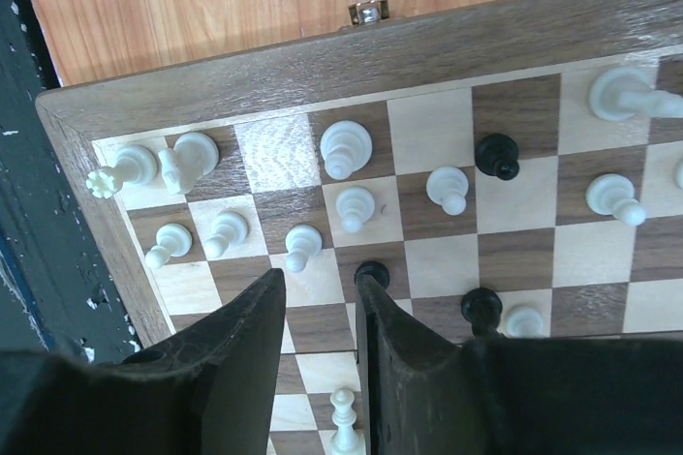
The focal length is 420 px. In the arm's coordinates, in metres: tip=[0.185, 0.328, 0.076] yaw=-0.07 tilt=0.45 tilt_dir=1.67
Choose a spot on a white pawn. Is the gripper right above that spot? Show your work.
White pawn: pixel (611, 191)
Going straight down, the gripper lands at: (328, 235)
Gap right in the picture ≈ 0.105 m
Gap up in the picture ≈ 0.027 m
Picture right, in the arm's axes = (cos(yaw), sin(yaw)) = (cos(-0.07), sin(-0.07)) = (0.998, -0.070)
Picture up, in the arm's axes = (-sin(yaw), cos(yaw)) = (0.070, 0.998)
Move = gap right * picture right + gap up * picture up = 0.105 * (0.998, -0.070) + 0.027 * (0.070, 0.998) = (0.107, 0.020) m
Target = tip + move = (0.185, 0.328) + (0.107, 0.020) = (0.292, 0.348) m
Length of the move = sqrt(0.107^2 + 0.020^2) = 0.109 m
Lined up (within 0.02 m)? 0.109 >= 0.02, so no
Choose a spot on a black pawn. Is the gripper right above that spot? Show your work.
Black pawn: pixel (497, 149)
Going straight down, the gripper lands at: (328, 235)
Gap right in the picture ≈ 0.062 m
Gap up in the picture ≈ 0.042 m
Picture right, in the arm's axes = (cos(yaw), sin(yaw)) = (cos(-0.07), sin(-0.07)) = (0.998, -0.070)
Picture up, in the arm's axes = (-sin(yaw), cos(yaw)) = (0.070, 0.998)
Move = gap right * picture right + gap up * picture up = 0.062 * (0.998, -0.070) + 0.042 * (0.070, 0.998) = (0.065, 0.038) m
Target = tip + move = (0.185, 0.328) + (0.065, 0.038) = (0.250, 0.366) m
Length of the move = sqrt(0.065^2 + 0.038^2) = 0.075 m
Lined up (within 0.02 m)? 0.075 >= 0.02, so no
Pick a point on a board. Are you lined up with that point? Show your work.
Board: pixel (617, 280)
Going straight down, the gripper lands at: (328, 235)
Gap right in the picture ≈ 0.123 m
Gap up in the picture ≈ -0.015 m
Picture right, in the arm's axes = (cos(yaw), sin(yaw)) = (cos(-0.07), sin(-0.07)) = (0.998, -0.070)
Picture up, in the arm's axes = (-sin(yaw), cos(yaw)) = (0.070, 0.998)
Move = gap right * picture right + gap up * picture up = 0.123 * (0.998, -0.070) + (-0.015) * (0.070, 0.998) = (0.122, -0.024) m
Target = tip + move = (0.185, 0.328) + (0.122, -0.024) = (0.307, 0.304) m
Length of the move = sqrt(0.122^2 + (-0.024)^2) = 0.124 m
Lined up (within 0.02 m)? 0.124 >= 0.02, so no
